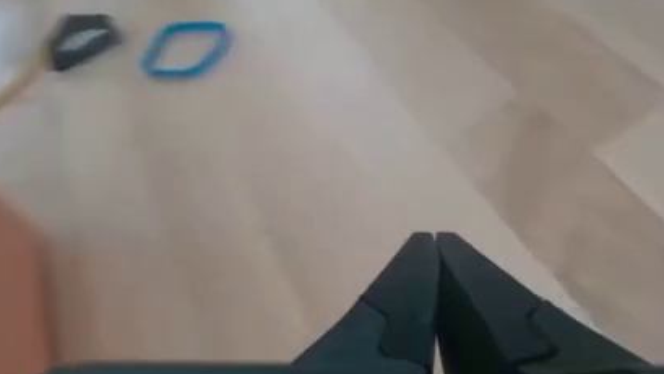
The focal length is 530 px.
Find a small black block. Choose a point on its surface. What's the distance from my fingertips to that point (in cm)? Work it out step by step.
Where the fingertips would meet: at (430, 272), depth ≈ 10.9 cm
Small black block: at (86, 36), depth ≈ 39.0 cm
Ahead = object depth - fingertip depth = 39.0 - 10.9 = 28.1 cm
Right of the fingertips ≈ -22.9 cm
Down from the fingertips ≈ -12.7 cm
Total distance = √(ahead² + right² + down²) = √(28.1² + (-22.9)² + (-12.7)²) = 38.4 cm
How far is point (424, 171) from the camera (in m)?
0.25
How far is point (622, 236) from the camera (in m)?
0.20
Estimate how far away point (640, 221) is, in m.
0.20
